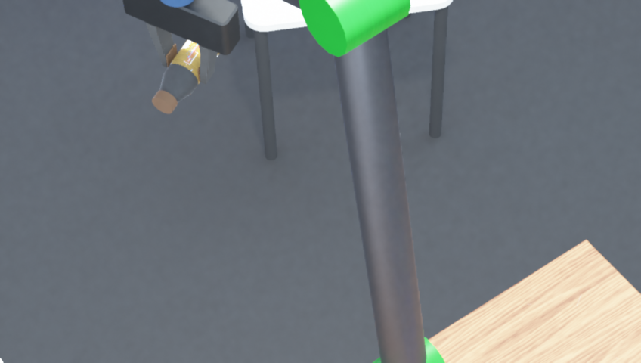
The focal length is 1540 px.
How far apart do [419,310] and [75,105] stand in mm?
1956

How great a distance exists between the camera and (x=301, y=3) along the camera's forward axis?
1.496 meters

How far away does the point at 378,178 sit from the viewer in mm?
1631

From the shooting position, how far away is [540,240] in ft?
10.986

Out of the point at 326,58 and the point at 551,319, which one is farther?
the point at 326,58

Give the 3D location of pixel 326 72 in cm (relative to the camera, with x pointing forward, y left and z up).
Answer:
(365.6, -1.3, 25.8)

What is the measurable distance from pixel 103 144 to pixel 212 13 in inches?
69.19

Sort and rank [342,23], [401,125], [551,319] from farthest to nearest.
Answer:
[401,125] → [551,319] → [342,23]

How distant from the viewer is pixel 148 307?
10.738 ft

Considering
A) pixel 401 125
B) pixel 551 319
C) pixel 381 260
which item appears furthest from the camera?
pixel 401 125

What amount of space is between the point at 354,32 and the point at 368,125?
0.142 meters

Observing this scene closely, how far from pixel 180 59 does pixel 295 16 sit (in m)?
1.202

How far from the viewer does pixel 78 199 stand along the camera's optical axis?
3451 mm

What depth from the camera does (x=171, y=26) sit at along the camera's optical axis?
1.879 m

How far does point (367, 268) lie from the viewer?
5.793 feet

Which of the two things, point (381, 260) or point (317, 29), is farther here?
point (381, 260)

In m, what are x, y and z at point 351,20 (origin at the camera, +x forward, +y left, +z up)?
(1.453, -0.029, 0.152)

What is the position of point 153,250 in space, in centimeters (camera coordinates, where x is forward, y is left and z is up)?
(336.1, 36.4, -15.1)

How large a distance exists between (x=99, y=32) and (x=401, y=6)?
2364 mm

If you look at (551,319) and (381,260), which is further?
(551,319)

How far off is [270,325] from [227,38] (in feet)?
4.818

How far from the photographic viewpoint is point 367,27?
1468 millimetres

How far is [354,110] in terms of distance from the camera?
1.564 meters
